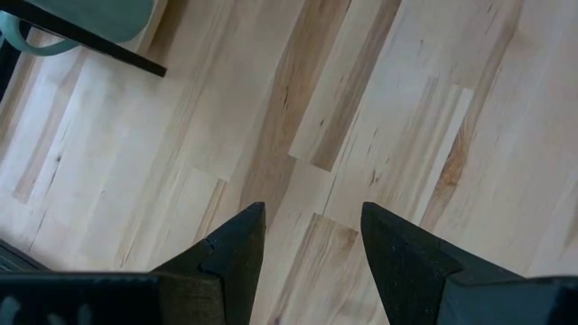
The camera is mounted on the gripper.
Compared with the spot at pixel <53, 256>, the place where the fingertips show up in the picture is higher.
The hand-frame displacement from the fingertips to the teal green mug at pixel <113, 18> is 0.158m to the left, 0.088m up and 0.169m forward.
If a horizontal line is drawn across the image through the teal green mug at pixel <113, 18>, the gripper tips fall below it.
